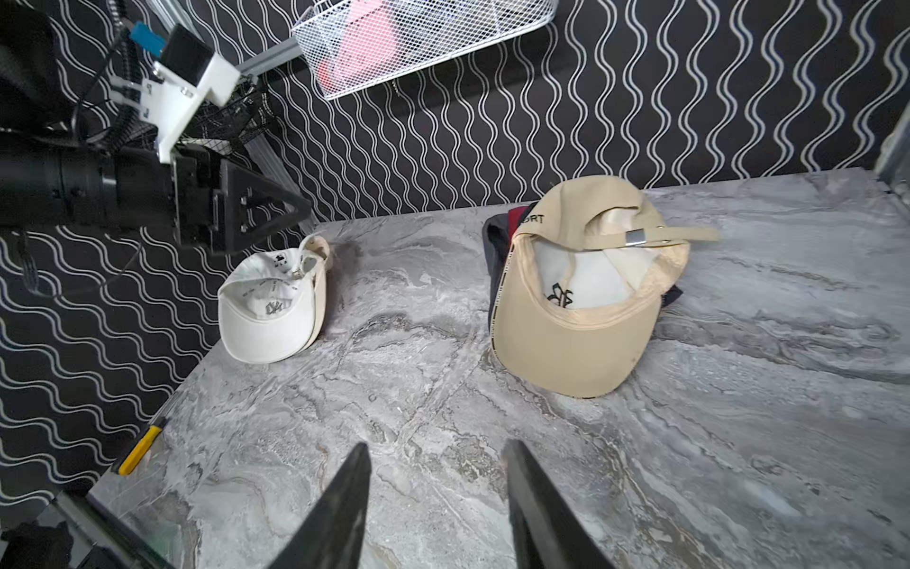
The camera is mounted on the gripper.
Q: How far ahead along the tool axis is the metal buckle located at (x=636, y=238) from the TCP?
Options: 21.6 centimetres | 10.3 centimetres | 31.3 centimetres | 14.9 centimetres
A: 31.3 centimetres
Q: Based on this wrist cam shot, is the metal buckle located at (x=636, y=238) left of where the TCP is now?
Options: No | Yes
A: No
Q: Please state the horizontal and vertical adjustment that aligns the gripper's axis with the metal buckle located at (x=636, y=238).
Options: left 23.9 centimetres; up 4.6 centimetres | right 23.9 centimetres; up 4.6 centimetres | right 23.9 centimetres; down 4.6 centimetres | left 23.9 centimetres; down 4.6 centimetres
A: right 23.9 centimetres; down 4.6 centimetres
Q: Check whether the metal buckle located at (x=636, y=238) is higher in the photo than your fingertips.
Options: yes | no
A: yes
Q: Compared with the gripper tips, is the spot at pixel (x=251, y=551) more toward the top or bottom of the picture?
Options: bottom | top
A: bottom
